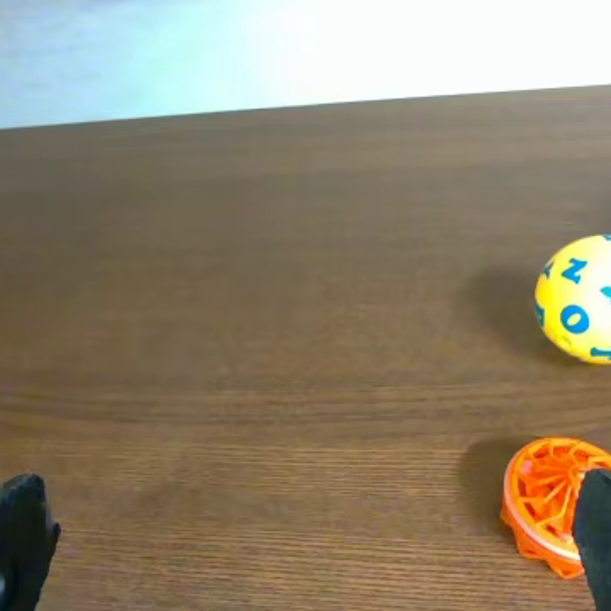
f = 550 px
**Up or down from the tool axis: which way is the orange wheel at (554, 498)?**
down

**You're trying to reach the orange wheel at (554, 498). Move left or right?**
right

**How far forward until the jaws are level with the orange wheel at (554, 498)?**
~8.9 cm

